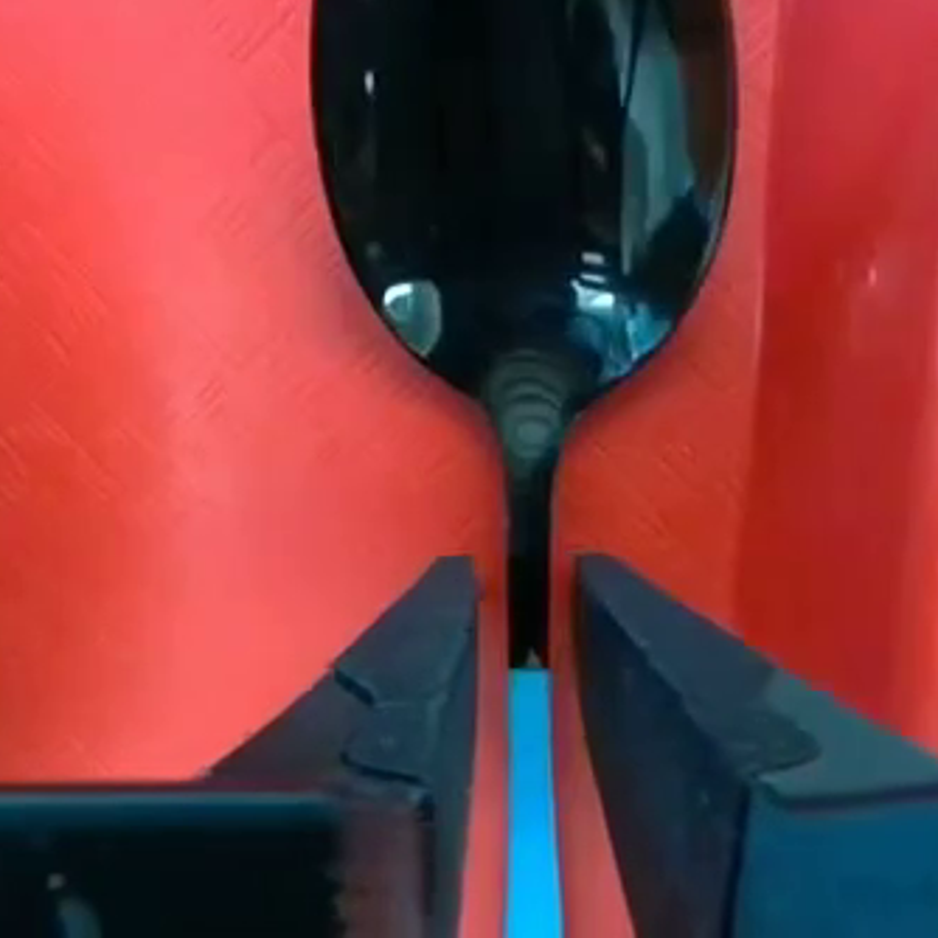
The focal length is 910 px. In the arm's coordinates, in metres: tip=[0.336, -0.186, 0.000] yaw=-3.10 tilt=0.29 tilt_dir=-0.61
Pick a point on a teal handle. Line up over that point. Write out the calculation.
Teal handle: at (529, 700)
Going straight down, the gripper lands at: (535, 589)
Error right in the image ≈ 0.000 m
Error up in the image ≈ -0.014 m
Image right, in the arm's axes = (cos(yaw), sin(yaw)) = (cos(-3.10), sin(-3.10)) = (-0.999, -0.042)
Image up, in the arm's axes = (-sin(yaw), cos(yaw)) = (0.042, -0.999)
Move = error right × image right + error up × image up = 0.000 × (-0.999, -0.042) + (-0.014) × (0.042, -0.999) = (-0.001, 0.014) m
New position = tip + move = (0.336, -0.186) + (-0.001, 0.014) = (0.335, -0.172) m
Length of the move = √((-0.001)² + 0.014²) = 0.014 m
Already lined up (within 0.02 m)? 0.014 < 0.02, so yes
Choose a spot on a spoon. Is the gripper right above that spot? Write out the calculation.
Spoon: at (520, 124)
Going straight down, the gripper lands at: (535, 589)
Error right in the image ≈ -0.001 m
Error up in the image ≈ 0.052 m
Image right, in the arm's axes = (cos(yaw), sin(yaw)) = (cos(-3.10), sin(-3.10)) = (-0.999, -0.042)
Image up, in the arm's axes = (-sin(yaw), cos(yaw)) = (0.042, -0.999)
Move = error right × image right + error up × image up = -0.001 × (-0.999, -0.042) + 0.052 × (0.042, -0.999) = (0.003, -0.052) m
New position = tip + move = (0.336, -0.186) + (0.003, -0.052) = (0.339, -0.238) m
Length of the move = √(0.003² + (-0.052)²) = 0.052 m
Lined up (within 0.02 m)? 0.052 ≥ 0.02, so no
